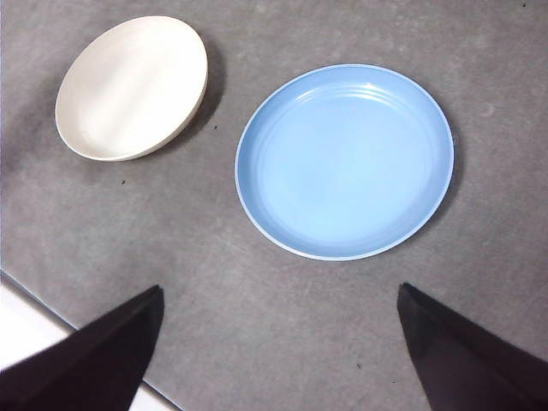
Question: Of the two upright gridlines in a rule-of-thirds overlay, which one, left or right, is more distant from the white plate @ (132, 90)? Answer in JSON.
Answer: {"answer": "right"}

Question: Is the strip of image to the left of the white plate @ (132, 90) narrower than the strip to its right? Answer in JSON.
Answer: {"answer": "yes"}

